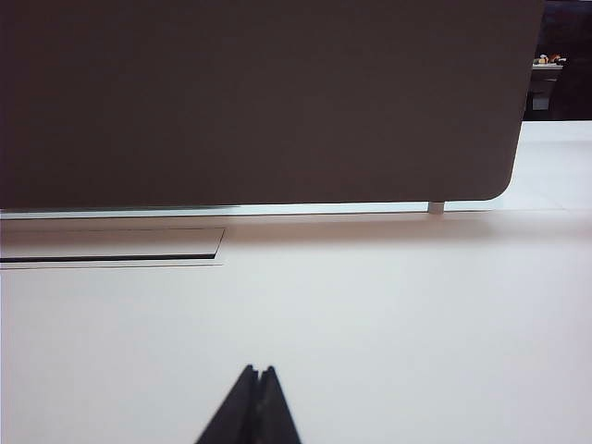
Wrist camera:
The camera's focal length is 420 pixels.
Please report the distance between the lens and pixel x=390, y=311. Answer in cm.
Roughly 41.4 cm.
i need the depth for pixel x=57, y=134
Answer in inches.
Roughly 22.4 in.
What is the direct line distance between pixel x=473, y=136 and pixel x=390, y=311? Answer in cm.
Roughly 30.1 cm.
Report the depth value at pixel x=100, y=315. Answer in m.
Roughly 0.413 m.
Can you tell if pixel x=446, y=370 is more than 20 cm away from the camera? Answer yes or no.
Yes.
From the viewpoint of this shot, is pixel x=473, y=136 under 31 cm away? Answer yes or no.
No.
